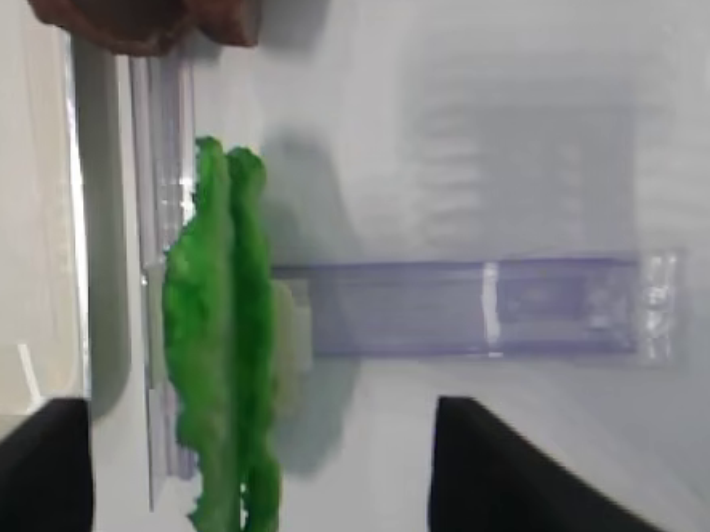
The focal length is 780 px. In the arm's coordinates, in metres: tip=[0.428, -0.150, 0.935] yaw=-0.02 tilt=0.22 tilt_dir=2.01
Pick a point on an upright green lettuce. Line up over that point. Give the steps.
Upright green lettuce: at (223, 393)
Going straight down, the gripper lands at: (284, 351)
Offset right in the image ≈ -0.011 m
Offset up in the image ≈ -0.003 m
Image right, in the arm's axes = (cos(yaw), sin(yaw)) = (cos(-0.02), sin(-0.02)) = (1.000, -0.020)
Image up, in the arm's axes = (-sin(yaw), cos(yaw)) = (0.020, 1.000)
Move = offset right × image right + offset up × image up = -0.011 × (1.000, -0.020) + (-0.003) × (0.020, 1.000) = (-0.011, -0.003) m
Target = tip + move = (0.428, -0.150) + (-0.011, -0.003) = (0.417, -0.153) m
Length of the move = √((-0.011)² + (-0.003)²) = 0.011 m
Lined up before moving (within 0.02 m)? 0.011 < 0.02, so yes
